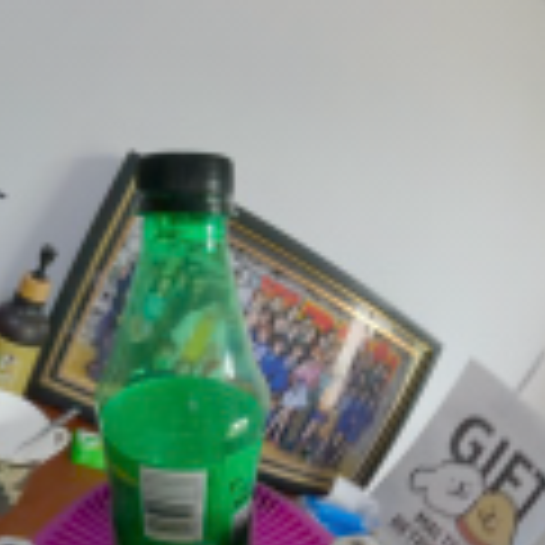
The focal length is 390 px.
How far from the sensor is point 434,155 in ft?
2.29

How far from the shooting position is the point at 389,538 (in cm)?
51.2

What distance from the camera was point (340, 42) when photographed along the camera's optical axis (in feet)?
1.97

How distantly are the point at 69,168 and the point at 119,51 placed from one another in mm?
197

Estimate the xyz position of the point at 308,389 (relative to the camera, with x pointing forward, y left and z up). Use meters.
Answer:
(0.600, -0.061, -0.179)

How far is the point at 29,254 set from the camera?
491mm

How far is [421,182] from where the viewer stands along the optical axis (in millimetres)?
695

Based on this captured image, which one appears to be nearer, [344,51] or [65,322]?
[65,322]

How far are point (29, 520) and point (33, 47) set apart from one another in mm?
625

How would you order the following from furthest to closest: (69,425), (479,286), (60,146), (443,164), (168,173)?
(479,286) → (443,164) → (60,146) → (69,425) → (168,173)

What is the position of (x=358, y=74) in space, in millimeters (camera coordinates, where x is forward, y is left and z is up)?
(619, -168, 349)

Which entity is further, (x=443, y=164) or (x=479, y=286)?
(x=479, y=286)

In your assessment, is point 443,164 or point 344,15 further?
point 443,164

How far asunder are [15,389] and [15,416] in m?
0.10

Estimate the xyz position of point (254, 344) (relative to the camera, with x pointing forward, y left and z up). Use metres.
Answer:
(0.561, 0.024, -0.103)

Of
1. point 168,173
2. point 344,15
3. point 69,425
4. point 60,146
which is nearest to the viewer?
point 168,173

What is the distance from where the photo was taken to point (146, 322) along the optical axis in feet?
0.30

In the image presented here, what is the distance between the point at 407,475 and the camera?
545mm

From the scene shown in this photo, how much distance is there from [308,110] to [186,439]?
1.977 feet

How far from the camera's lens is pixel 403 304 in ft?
2.38

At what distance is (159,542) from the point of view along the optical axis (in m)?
0.09

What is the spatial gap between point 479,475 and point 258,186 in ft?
1.84

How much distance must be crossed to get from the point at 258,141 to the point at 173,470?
1.825ft
